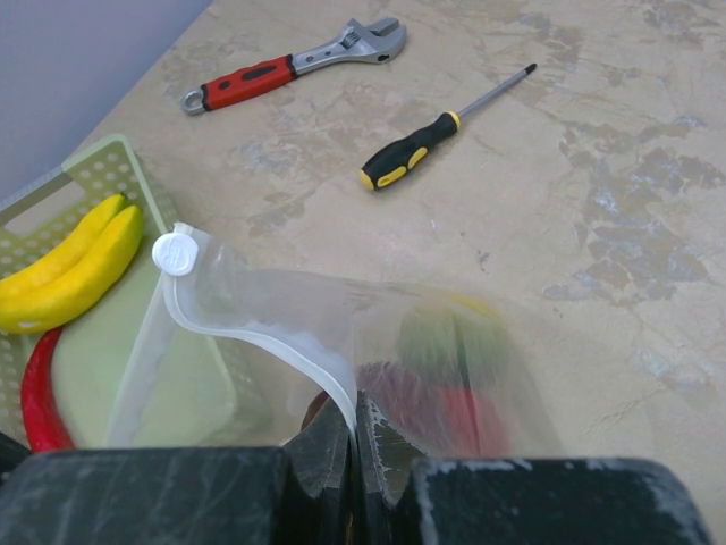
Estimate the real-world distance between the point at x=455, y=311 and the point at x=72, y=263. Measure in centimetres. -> 35.8 cm
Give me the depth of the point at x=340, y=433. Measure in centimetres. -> 10.3 cm
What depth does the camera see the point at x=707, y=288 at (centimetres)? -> 35.4 cm
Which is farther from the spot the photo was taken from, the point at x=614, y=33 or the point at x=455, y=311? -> the point at x=614, y=33
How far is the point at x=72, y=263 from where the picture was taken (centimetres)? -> 46.1 cm
